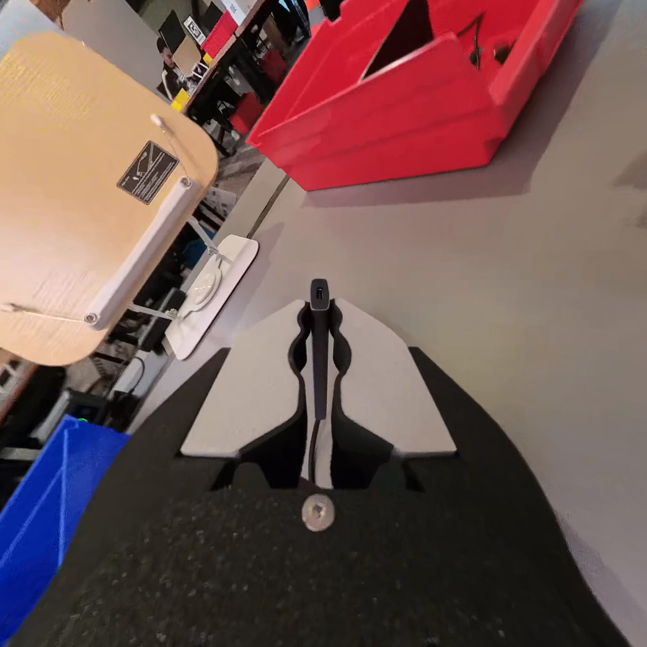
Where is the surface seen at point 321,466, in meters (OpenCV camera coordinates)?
(-0.002, 0.107, 0.204)

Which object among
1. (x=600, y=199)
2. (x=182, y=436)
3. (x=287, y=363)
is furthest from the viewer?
(x=600, y=199)

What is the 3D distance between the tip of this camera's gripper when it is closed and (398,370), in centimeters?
6.8

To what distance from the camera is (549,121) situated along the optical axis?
8.29 inches

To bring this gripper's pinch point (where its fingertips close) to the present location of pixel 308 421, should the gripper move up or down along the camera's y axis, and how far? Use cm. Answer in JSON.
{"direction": "down", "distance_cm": 9.2}

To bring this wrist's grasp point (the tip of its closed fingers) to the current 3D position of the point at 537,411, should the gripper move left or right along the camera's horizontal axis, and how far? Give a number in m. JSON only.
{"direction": "right", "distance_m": 0.114}

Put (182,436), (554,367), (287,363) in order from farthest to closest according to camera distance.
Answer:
(554,367)
(287,363)
(182,436)

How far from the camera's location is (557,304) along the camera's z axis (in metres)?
0.16

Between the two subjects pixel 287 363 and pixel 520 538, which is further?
pixel 287 363

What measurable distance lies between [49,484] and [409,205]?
1.650 feet

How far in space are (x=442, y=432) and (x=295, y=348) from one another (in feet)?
0.17

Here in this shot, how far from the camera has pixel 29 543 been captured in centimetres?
30.9

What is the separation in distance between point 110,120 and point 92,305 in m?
0.22

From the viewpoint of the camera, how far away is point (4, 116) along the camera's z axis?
0.29 metres

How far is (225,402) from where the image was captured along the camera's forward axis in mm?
75

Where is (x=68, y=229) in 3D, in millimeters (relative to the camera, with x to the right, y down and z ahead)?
(-294, -108, 313)

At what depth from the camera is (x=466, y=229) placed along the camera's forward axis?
0.703 ft

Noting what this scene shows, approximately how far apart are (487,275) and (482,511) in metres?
0.17

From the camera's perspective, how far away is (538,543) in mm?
49

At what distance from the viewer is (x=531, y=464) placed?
13.5cm

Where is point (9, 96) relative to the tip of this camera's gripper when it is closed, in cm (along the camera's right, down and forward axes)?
(-34.1, -23.7, 15.3)

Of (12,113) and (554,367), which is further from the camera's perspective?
(12,113)

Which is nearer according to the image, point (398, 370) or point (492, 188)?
point (398, 370)

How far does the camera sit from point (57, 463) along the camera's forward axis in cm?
31.2

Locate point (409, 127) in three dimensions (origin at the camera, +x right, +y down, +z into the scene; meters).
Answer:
(0.071, -0.161, 0.223)

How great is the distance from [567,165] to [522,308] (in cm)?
11.2

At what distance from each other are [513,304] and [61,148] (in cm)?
47.8
